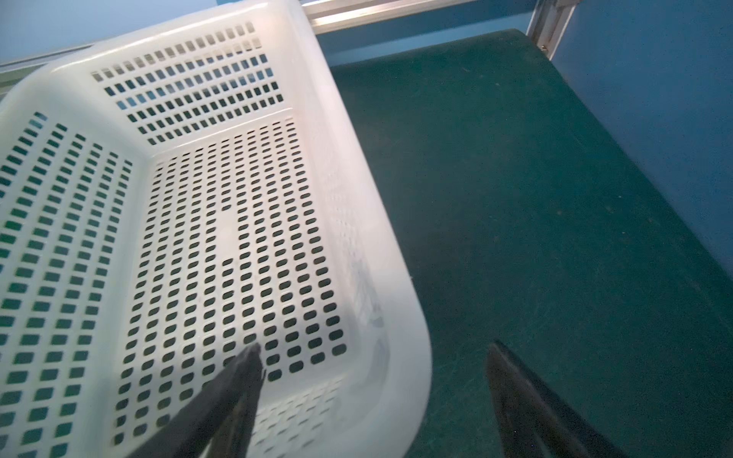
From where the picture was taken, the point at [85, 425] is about 7 in away.
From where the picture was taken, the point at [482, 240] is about 8 in away.
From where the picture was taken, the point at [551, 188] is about 9 in away.
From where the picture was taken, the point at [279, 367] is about 7 in away.
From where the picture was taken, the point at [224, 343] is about 8 in away.
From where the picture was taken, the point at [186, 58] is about 10 in away.
